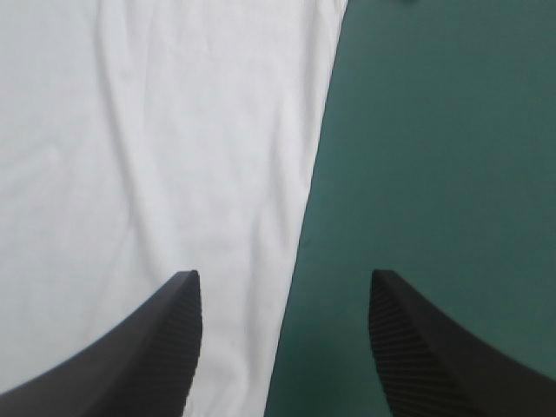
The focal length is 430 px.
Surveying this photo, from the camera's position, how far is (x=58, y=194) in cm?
31.1

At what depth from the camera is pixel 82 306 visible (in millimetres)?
286

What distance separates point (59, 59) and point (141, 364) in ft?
1.092

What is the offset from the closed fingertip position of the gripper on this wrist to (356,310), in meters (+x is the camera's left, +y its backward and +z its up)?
(-0.050, -0.158, -0.048)

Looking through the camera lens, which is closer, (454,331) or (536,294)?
(454,331)

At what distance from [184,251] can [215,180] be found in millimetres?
55

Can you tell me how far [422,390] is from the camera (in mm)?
83

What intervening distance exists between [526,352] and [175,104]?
0.950 feet

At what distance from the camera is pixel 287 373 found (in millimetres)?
270

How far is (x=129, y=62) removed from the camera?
13.35 inches

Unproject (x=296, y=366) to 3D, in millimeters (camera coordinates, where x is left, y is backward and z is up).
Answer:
(-12, -271, -112)

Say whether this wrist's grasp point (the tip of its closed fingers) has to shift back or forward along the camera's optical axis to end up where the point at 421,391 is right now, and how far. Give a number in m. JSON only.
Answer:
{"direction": "back", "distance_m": 0.039}

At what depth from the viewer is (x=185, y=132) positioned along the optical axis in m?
0.322

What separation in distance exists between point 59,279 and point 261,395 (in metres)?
0.155

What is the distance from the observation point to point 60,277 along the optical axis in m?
0.292

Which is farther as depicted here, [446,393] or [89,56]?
[89,56]

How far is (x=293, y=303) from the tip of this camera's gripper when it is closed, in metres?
0.167

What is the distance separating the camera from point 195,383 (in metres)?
0.267

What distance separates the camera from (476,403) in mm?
61

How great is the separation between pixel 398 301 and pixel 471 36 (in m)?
0.307

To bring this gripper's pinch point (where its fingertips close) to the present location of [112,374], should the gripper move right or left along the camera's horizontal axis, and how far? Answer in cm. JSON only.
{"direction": "left", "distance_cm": 2.8}

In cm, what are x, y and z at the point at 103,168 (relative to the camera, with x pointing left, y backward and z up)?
(12.7, -31.5, 1.5)

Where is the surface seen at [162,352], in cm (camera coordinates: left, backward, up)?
(2.4, -8.9, -3.4)

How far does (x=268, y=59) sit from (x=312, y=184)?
0.358 ft

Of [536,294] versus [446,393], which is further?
[536,294]
